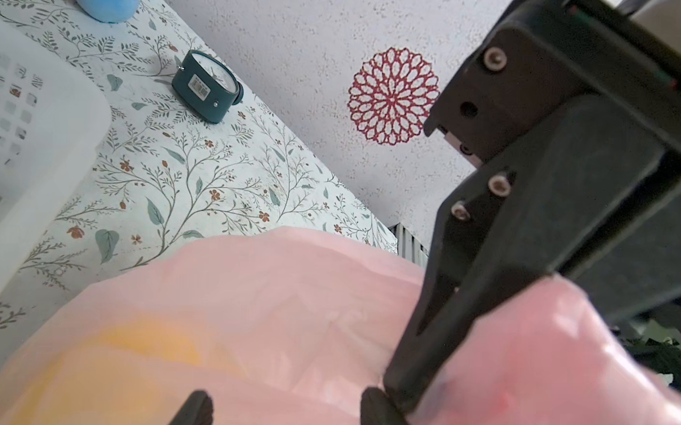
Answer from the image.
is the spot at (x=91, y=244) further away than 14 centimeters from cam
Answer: Yes.
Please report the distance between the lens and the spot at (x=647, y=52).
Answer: About 9.1 centimeters.
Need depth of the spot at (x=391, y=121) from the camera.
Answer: About 66.9 centimeters.
